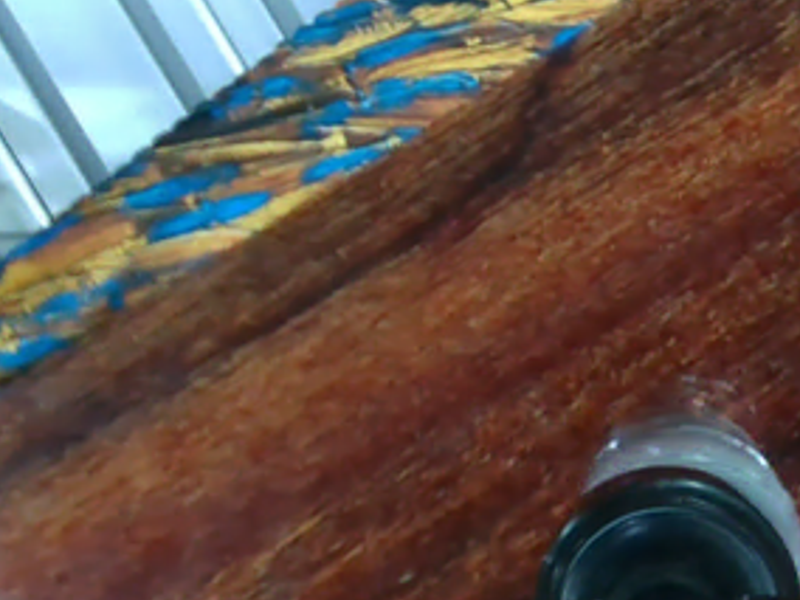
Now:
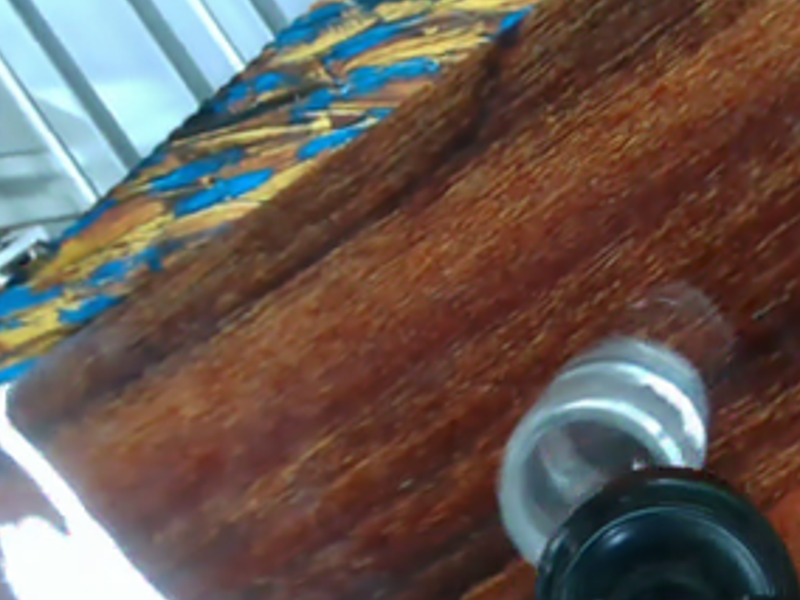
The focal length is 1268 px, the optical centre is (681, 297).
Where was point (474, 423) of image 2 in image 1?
[494, 505]
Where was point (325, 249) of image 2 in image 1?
[327, 289]
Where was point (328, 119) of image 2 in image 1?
[343, 136]
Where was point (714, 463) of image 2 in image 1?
hidden
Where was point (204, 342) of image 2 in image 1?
[168, 398]
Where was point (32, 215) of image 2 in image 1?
out of view
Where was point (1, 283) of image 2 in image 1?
out of view
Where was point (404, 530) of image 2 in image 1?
out of view
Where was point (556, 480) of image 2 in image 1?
hidden
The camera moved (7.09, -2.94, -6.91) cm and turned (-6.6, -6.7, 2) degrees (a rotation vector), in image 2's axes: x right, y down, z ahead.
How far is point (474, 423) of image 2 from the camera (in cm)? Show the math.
Match in image 1: (494, 505)
Lens distortion: small
Without the rotation = (494, 505) rotated by (6.6, 6.7, -2) degrees = (650, 359)
Parallax in x = 650 - 474 = 176 px
Pixels from centre = 650 - 681 = -31 px
Depth = (focal length * move right - pixels from centre * move ahead) / parallax = (1268 * 7.09 - (-31) * (-6.91)) / 176 = (8990.12 - 214.21) / 176 = 8775.91 / 176 = 49.9 cm
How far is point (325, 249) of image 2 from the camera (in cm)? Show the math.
Match in image 1: (327, 289)
Lens distortion: small
Without the rotation = (327, 289) rotated by (6.6, 6.7, -2) degrees = (478, 154)
Parallax in x = 478 - 325 = 153 px
Pixels from centre = 478 - 681 = -203 px
Depth = (focal length * move right - pixels from centre * move ahead) / parallax = (1268 * 7.09 - (-203) * (-6.91)) / 153 = (8990.12 - 1402.73) / 153 = 7587.39 / 153 = 49.6 cm
